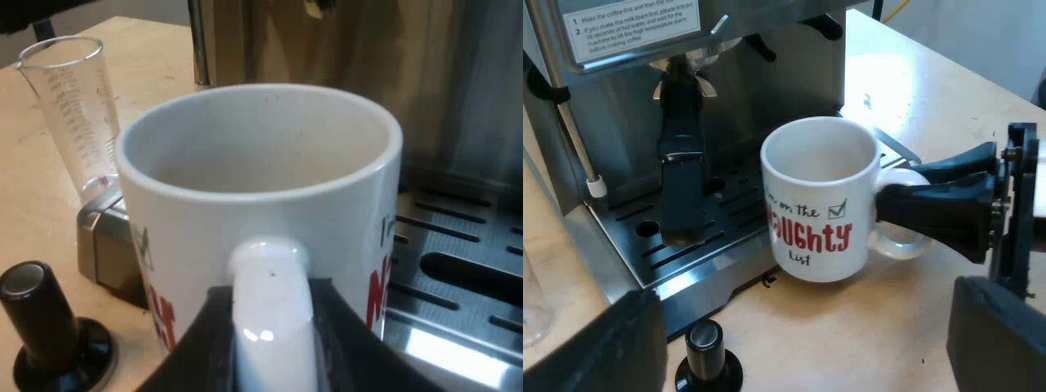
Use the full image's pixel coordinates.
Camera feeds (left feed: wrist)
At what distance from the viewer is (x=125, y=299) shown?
0.302 metres

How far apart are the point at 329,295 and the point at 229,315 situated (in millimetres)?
21

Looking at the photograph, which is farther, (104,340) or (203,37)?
(203,37)

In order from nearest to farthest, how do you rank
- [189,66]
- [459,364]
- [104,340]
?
[459,364]
[104,340]
[189,66]

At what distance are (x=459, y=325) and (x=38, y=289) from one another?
0.597ft

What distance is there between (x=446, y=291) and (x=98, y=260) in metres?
0.185

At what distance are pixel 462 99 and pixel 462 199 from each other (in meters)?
0.054

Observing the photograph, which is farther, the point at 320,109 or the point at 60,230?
the point at 60,230

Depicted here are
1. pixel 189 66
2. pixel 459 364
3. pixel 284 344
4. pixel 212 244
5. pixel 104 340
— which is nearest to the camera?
pixel 284 344

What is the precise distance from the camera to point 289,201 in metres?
0.115

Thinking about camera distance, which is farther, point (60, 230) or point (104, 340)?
point (60, 230)

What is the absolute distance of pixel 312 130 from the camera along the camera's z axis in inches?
6.98

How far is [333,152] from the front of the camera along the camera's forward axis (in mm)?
174

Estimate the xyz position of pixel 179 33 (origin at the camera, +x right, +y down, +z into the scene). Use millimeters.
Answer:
(-120, -231, 673)

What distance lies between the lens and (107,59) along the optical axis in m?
0.609

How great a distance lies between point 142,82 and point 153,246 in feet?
1.497

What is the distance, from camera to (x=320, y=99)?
0.171 m

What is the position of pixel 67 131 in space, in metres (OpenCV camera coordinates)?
(-0.134, -0.049, 0.335)

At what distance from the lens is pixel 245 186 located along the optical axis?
19.0 centimetres

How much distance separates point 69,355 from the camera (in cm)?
24.8

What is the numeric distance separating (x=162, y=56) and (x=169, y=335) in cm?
51.7

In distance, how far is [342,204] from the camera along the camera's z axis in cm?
12.1

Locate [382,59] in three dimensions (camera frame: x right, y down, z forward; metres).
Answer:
(0.061, -0.077, 0.268)
